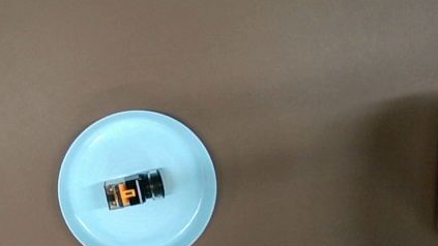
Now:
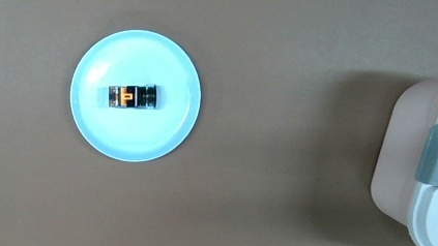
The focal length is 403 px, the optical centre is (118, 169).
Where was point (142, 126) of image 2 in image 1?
[152, 221]
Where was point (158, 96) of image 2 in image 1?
[165, 181]
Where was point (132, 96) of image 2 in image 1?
[134, 192]
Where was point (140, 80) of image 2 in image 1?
[139, 166]
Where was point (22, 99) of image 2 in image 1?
[3, 217]
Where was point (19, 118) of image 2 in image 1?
[4, 239]
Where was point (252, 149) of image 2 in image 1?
[286, 215]
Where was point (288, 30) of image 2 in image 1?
[299, 71]
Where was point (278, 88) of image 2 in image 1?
[301, 140]
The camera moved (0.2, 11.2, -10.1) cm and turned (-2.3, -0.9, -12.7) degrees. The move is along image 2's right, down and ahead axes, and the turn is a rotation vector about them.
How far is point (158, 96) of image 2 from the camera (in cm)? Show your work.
Same point in image 1: (165, 181)
Lens distortion: small
With the camera's turn undone = (165, 181) rotated by (2.3, 0.9, 12.7) degrees = (169, 176)
Disparity in y = 176 − 96 = 80 px
Pixels from centre = 176 − 169 = 7 px
Depth = (focal length × move down − pixels from centre × move ahead) ÷ disparity = (403 × 11.2 − 7 × (-10.1)) ÷ 80 = (4513.6 − (-70.7)) ÷ 80 = 4584.3 ÷ 80 = 57.3 cm
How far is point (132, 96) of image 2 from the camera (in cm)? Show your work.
Same point in image 1: (134, 192)
Lens distortion: small
With the camera's turn undone = (134, 192) rotated by (2.3, 0.9, 12.7) degrees = (137, 180)
Disparity in y = 180 − 96 = 84 px
Pixels from centre = 180 − 169 = 11 px
Depth = (focal length × move down − pixels from centre × move ahead) ÷ disparity = (403 × 11.2 − 11 × (-10.1)) ÷ 84 = (4513.6 − (-111.1)) ÷ 84 = 4624.7 ÷ 84 = 55.1 cm
